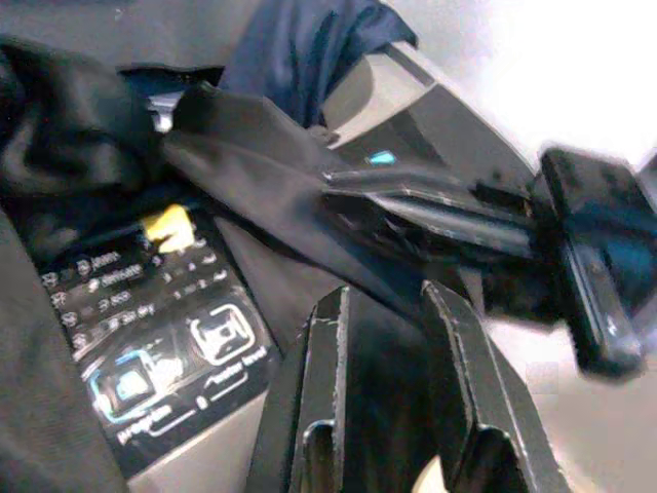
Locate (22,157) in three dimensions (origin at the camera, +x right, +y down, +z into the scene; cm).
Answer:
(-9.0, -2.6, 12.0)

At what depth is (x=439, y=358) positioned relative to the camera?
3.30 inches

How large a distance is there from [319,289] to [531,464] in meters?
0.099

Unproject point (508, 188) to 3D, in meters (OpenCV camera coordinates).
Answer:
(0.068, -0.022, 0.158)

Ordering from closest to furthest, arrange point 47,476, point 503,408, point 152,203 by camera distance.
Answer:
point 503,408 → point 47,476 → point 152,203

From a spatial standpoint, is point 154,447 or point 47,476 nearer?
point 47,476

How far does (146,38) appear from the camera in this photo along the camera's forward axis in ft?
1.247

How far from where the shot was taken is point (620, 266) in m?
0.135

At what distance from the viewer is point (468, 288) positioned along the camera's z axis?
0.160 meters

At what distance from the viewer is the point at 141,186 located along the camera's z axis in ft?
0.496

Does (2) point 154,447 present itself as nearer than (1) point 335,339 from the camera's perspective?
No

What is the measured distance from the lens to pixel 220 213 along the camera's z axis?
164 mm

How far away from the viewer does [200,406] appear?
0.141 m

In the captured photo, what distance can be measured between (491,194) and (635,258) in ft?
0.164

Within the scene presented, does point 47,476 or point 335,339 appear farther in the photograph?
point 47,476

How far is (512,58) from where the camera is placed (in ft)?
1.882

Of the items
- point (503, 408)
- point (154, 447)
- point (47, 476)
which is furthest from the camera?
point (154, 447)

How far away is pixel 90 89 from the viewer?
0.387 ft

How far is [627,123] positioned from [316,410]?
599mm

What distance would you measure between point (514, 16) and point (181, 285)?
595mm

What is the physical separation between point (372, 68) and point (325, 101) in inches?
1.62

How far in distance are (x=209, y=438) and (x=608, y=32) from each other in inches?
23.64

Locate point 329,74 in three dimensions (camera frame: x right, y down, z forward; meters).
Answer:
(-0.002, -0.128, 0.310)
